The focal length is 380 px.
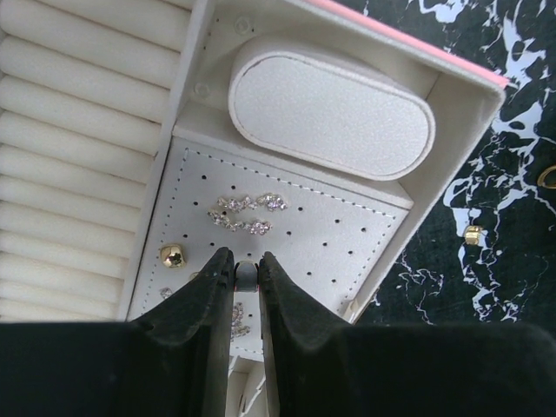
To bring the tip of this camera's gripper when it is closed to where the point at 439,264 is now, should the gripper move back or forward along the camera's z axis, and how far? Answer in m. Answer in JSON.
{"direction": "forward", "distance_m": 0.127}

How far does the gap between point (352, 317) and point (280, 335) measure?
4.41 inches

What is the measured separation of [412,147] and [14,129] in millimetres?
145

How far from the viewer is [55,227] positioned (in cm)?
15.6

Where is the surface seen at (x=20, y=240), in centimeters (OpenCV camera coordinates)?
(-11.5, 1.4, 15.8)

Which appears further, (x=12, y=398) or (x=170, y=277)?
(x=170, y=277)

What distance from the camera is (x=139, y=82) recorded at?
0.131m

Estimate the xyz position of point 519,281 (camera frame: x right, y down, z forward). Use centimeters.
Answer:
(18.0, 5.4, 29.1)

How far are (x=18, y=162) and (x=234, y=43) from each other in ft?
0.320

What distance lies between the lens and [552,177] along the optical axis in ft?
0.805

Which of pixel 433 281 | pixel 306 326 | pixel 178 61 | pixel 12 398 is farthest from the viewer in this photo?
pixel 433 281

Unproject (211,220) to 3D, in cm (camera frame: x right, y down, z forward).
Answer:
(-2.7, 0.5, 15.2)

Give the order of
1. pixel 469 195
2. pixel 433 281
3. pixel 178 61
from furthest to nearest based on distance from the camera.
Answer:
pixel 433 281
pixel 469 195
pixel 178 61

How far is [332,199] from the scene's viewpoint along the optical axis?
15.0 cm

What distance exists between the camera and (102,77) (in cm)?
12.8

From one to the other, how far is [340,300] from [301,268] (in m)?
0.026

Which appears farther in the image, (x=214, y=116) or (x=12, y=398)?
(x=214, y=116)

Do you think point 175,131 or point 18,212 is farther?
point 18,212

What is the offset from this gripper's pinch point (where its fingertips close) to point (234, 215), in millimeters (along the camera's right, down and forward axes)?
(-5, -17, 3)

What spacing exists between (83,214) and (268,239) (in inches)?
3.13

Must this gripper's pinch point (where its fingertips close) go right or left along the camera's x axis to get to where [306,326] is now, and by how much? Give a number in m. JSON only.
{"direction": "right", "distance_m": 0.019}

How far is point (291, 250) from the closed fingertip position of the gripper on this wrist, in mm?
23

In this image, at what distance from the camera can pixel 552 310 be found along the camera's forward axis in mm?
311

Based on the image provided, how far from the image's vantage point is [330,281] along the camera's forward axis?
17.0 cm

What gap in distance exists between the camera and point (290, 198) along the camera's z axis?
0.149 meters

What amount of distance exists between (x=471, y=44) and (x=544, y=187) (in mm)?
111

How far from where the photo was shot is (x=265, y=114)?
0.122 meters
